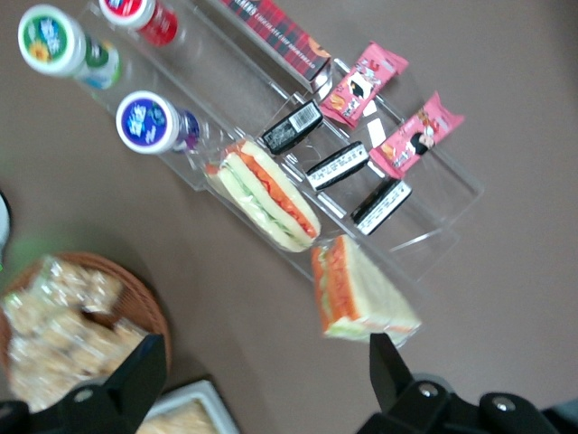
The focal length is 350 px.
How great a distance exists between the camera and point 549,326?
0.545 metres

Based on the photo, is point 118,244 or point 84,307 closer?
point 84,307

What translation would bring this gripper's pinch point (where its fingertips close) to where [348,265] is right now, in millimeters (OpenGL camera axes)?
(64, 6, -191)

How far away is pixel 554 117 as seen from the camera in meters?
0.506

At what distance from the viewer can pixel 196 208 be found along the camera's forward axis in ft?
1.856

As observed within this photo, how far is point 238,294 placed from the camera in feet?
1.901

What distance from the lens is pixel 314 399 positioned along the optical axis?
0.593 meters

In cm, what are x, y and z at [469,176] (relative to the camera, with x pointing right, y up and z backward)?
(26.8, 6.2, -52.6)

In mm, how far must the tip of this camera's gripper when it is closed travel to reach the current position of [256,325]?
451

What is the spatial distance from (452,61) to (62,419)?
583 mm

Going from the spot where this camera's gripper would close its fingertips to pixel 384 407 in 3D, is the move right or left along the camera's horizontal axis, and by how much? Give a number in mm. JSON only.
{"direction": "right", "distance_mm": 40}

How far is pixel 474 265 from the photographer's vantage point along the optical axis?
0.542 meters

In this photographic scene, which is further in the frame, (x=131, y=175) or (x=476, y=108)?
(x=131, y=175)

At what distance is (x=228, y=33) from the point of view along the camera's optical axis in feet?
1.684

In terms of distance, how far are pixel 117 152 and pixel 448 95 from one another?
0.523 metres

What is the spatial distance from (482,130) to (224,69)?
15.68 inches

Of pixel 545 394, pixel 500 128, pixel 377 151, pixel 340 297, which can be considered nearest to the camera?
pixel 340 297

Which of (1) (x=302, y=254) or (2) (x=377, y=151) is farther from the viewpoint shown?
(1) (x=302, y=254)

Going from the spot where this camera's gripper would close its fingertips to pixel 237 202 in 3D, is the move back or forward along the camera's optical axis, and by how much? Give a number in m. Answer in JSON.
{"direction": "forward", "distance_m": 0.168}

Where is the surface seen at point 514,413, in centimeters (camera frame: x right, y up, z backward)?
(5.4, -4.8, -8.5)

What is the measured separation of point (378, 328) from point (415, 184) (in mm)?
280

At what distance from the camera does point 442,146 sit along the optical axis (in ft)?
1.716

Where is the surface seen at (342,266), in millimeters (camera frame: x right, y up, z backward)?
(50, -49, -349)

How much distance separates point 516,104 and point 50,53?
0.584m

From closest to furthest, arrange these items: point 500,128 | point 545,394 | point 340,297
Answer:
point 340,297 → point 500,128 → point 545,394

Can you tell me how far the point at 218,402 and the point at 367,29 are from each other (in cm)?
63.5

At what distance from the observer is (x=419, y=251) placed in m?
0.546
